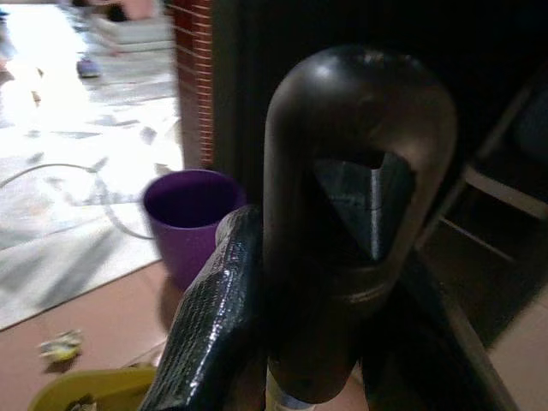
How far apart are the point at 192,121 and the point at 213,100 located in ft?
0.526

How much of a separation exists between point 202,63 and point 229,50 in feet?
0.283

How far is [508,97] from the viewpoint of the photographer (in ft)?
3.194

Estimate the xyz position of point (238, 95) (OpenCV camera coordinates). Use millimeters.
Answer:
(-104, -302, 981)

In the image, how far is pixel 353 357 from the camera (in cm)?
7.3

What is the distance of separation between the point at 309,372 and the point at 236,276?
0.030 m

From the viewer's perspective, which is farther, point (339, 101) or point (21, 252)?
point (21, 252)

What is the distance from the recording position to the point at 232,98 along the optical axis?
3.218 ft

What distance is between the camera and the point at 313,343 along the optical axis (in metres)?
0.068

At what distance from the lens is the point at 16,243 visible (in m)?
1.089

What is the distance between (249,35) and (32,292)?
0.907 metres

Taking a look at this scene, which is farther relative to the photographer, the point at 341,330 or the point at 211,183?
the point at 211,183

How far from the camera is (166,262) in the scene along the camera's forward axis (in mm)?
906

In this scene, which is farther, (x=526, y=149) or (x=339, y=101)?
(x=526, y=149)

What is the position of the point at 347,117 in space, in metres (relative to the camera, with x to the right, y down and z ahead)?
(0.015, -0.017, 0.071)

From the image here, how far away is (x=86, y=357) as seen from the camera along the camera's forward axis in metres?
0.831

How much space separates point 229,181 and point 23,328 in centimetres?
63.6

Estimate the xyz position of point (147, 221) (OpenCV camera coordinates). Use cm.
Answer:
(-30.8, 4.6, 84.1)

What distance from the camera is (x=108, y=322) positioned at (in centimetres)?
90.1

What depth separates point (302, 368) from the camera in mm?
75

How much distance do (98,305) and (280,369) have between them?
1.013m
